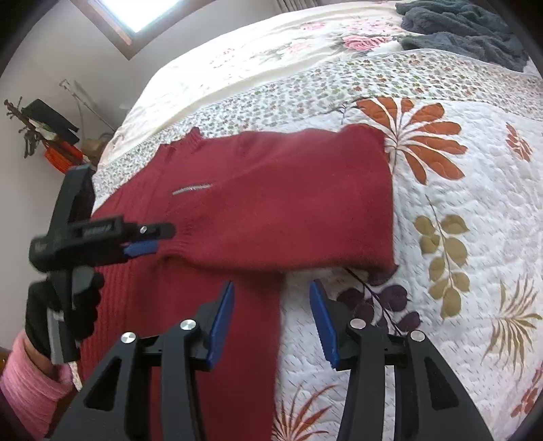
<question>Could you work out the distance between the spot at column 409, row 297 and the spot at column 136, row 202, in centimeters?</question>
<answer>44.9 cm</answer>
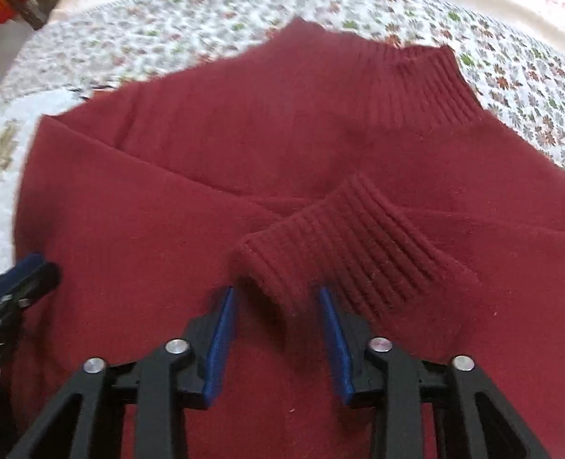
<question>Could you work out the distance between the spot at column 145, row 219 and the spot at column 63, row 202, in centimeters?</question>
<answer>8.2 cm</answer>
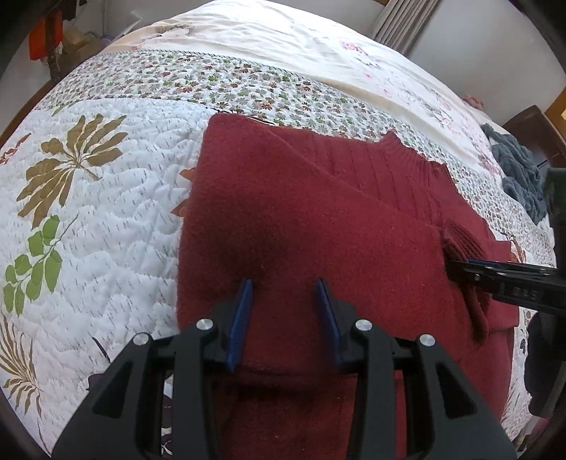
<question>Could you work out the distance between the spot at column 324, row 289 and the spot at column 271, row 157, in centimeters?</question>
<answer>9.4 cm</answer>
